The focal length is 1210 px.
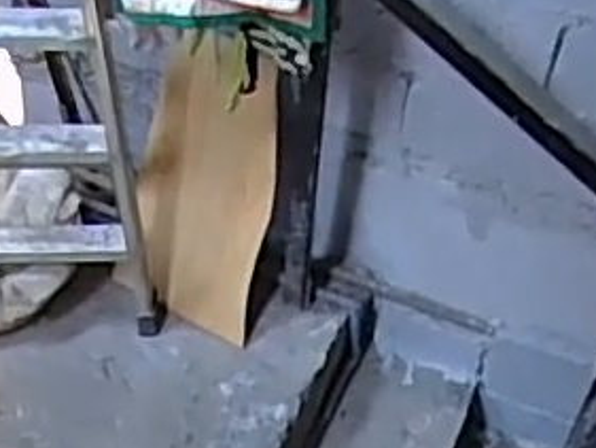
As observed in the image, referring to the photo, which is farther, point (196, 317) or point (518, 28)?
point (196, 317)

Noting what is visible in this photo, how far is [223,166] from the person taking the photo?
2.30m

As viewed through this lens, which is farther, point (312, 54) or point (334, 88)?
point (334, 88)

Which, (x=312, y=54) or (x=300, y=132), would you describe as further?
(x=300, y=132)

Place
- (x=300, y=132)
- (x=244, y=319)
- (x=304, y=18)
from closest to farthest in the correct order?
(x=304, y=18) < (x=300, y=132) < (x=244, y=319)

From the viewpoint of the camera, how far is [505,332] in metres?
2.49

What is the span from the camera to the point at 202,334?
2401mm

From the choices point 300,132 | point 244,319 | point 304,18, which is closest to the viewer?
point 304,18

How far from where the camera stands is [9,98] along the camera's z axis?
2537 millimetres

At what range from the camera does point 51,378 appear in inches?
92.73

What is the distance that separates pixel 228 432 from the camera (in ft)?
7.54

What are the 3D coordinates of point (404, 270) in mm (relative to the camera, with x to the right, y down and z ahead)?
(216, 95, 2474)

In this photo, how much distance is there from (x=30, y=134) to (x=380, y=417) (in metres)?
0.96

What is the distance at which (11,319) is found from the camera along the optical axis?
2325mm

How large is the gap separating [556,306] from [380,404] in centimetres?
43.2

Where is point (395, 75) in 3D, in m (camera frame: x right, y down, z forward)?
(0.172, -0.262, 2.147)

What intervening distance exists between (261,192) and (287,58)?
43.8 centimetres

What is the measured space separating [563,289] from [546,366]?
215 mm

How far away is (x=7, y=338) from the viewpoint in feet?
7.88

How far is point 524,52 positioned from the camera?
6.503 feet

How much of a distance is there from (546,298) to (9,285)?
1045mm

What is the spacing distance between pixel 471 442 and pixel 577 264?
1.781 feet

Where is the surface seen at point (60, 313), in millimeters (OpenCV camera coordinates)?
(-475, 178, 2398)
